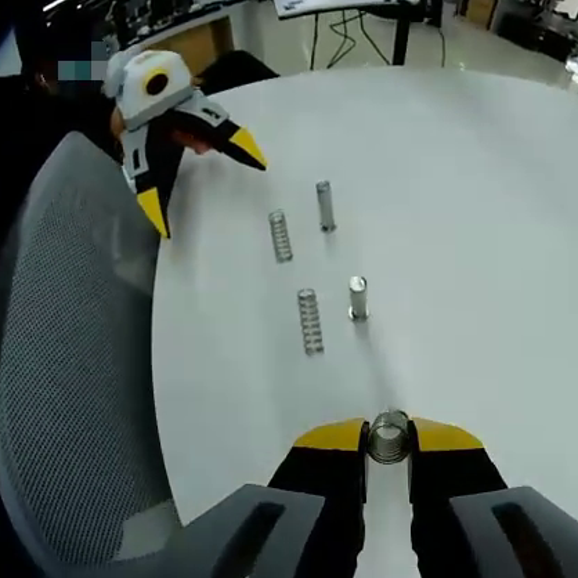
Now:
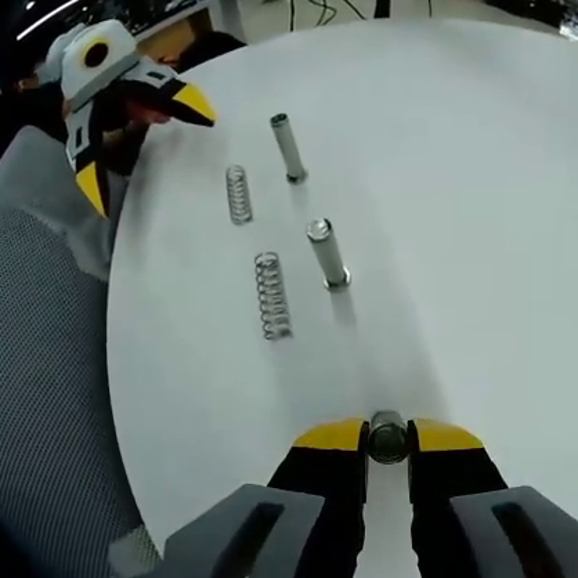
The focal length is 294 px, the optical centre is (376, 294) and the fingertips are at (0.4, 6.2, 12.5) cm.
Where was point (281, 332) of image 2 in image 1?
[317, 348]
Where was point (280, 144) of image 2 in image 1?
[320, 202]
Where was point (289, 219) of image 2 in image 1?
[323, 262]
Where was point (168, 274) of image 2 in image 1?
[216, 295]
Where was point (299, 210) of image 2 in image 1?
[330, 254]
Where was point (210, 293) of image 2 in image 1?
[258, 316]
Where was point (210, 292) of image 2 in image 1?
[258, 315]
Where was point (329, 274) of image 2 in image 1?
[355, 309]
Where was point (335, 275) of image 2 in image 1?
[359, 310]
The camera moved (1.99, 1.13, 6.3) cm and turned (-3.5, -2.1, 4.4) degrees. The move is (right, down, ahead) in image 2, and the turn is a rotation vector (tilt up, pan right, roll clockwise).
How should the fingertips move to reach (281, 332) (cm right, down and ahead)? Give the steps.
Match in image 1: (317, 348)
Lens distortion: small
With the camera's turn undone = (317, 348) rotated by (3.5, 2.1, -4.4) degrees = (332, 333)
Disparity in x = 332 - 281 = 51 px
Pixels from centre = 332 - 376 = -44 px
Depth = (focal length * move right - pixels from centre * move ahead) / disparity = (294 * 1.99 - (-44) * 6.3) / 51 = (585.06 - (-277.2)) / 51 = 862.26 / 51 = 16.9 cm
Right of the camera ≈ -5.7 cm
Down from the camera ≈ 2.3 cm
From the fingertips = (right, down, depth) - fingertips = (-5.7, 2.3, 16.9) - (0.4, 6.2, 12.5) = (-6.1, -3.9, 4.4) cm
Between the fingers? no
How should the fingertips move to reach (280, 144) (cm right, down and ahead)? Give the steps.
Match in image 1: (320, 202)
Lens distortion: too large to triangulate
Estimated depth ≈ 16.6 cm
Right of the camera ≈ -6.3 cm
Down from the camera ≈ -9.8 cm
From the fingertips = (right, down, depth) - fingertips = (-6.3, -9.8, 16.6) - (0.4, 6.2, 12.5) = (-6.7, -16.0, 4.1) cm
Between the fingers? no
